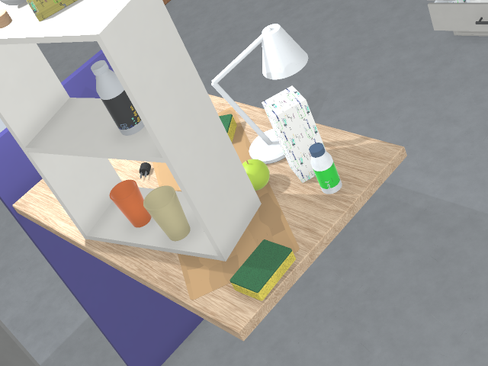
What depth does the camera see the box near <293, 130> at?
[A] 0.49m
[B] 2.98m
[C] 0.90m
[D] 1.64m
D

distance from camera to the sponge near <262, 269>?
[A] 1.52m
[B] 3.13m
A

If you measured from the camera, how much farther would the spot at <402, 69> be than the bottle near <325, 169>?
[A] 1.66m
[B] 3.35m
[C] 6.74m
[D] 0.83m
A

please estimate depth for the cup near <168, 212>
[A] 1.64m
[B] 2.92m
A

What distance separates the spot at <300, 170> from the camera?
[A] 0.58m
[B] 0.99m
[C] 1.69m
C

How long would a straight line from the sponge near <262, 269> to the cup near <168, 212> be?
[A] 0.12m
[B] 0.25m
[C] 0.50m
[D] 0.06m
B

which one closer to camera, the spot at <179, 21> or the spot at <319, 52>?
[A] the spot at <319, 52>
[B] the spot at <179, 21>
A

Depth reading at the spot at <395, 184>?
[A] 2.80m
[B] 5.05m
A

